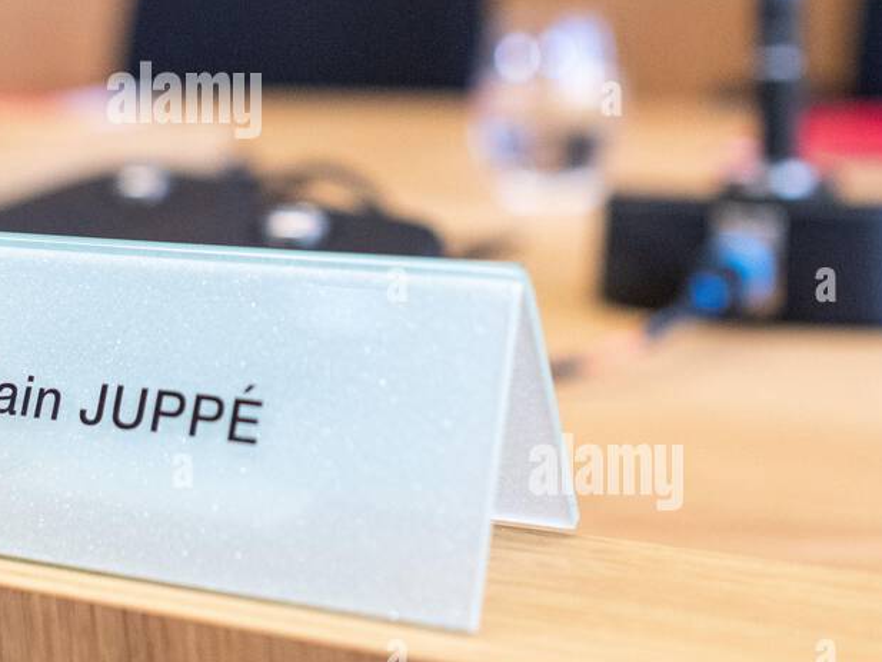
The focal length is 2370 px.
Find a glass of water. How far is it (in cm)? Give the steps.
Position in the image: (545, 109)
Endpoints: (539, 212), (551, 15)
Size in pixels = √((551 − 539)² + (212 − 15)²) = 197 px
Actual size ≈ 11.5 cm
Depth = focal length × actual size / size in pixels = 2370 × 11.5 / 197 = 138.4 cm
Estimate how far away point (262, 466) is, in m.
0.660
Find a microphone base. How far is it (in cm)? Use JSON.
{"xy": [811, 258], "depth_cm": 102.0}
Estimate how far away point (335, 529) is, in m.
0.649
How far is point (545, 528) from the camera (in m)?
0.688
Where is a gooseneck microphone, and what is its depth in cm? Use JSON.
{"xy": [786, 195], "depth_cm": 104.2}
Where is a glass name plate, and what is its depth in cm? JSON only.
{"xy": [170, 413], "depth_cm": 67.3}
